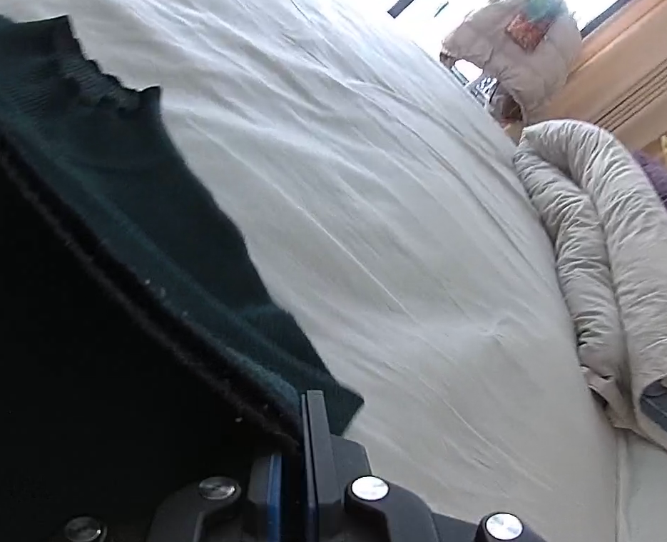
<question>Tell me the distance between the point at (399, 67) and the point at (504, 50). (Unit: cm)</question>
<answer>~108.4 cm</answer>
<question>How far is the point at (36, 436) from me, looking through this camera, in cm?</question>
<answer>~12.3 cm</answer>
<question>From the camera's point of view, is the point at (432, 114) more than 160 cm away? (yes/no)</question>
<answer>No</answer>
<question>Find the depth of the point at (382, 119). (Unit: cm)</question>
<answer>~54.6 cm</answer>
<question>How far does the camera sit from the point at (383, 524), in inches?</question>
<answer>~2.7 in</answer>
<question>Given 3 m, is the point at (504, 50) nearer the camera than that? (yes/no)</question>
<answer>Yes</answer>
